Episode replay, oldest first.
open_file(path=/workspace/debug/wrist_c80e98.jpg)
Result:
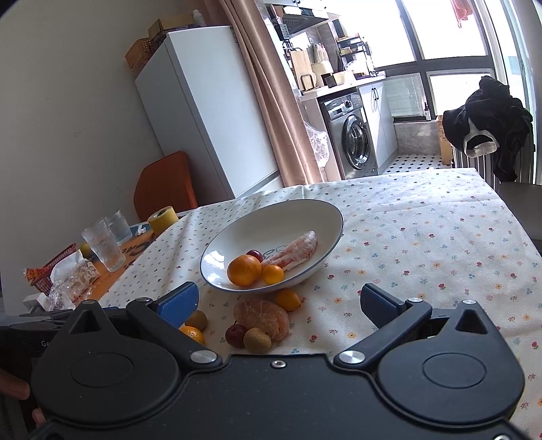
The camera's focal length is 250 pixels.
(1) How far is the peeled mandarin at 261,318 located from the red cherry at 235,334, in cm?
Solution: 3.2 centimetres
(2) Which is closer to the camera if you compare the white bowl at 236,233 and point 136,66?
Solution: The white bowl at 236,233
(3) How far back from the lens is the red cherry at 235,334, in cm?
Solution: 23.8 centimetres
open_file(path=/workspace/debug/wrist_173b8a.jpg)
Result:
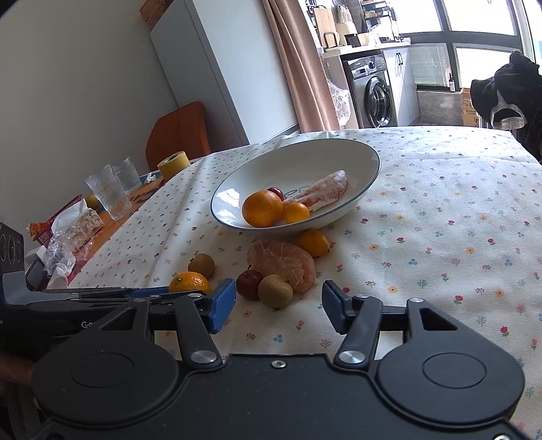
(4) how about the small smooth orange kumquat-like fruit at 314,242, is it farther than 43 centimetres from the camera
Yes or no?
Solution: No
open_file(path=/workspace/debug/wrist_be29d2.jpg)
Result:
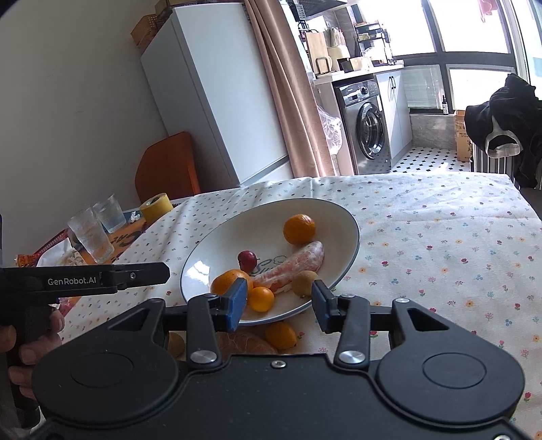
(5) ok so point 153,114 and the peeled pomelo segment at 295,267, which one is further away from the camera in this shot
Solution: Point 153,114
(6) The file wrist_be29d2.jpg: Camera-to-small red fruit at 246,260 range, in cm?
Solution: 29.3 centimetres
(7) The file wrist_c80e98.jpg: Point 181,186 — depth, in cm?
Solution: 115.6 centimetres
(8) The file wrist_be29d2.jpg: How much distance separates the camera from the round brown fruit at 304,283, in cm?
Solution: 22.8 centimetres
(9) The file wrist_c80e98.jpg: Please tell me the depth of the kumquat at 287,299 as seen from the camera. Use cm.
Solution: 26.0 centimetres
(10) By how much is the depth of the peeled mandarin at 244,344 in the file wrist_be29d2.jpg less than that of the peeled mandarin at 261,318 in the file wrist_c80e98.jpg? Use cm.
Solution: 5.5 centimetres
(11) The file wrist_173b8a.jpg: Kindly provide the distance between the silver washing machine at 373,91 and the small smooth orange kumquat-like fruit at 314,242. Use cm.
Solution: 178.8 centimetres
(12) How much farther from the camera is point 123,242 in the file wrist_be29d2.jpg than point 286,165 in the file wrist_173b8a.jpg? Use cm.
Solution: 18.4 centimetres
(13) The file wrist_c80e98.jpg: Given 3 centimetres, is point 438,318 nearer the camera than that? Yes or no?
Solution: No
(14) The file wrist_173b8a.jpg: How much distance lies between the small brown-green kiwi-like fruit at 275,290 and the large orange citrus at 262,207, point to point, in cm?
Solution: 10.0 centimetres
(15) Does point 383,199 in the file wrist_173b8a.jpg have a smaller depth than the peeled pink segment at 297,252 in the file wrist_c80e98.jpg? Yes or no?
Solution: Yes
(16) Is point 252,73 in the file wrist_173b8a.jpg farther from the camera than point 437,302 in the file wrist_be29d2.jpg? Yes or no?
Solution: Yes
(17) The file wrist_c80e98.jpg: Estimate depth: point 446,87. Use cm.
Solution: 186.5 centimetres
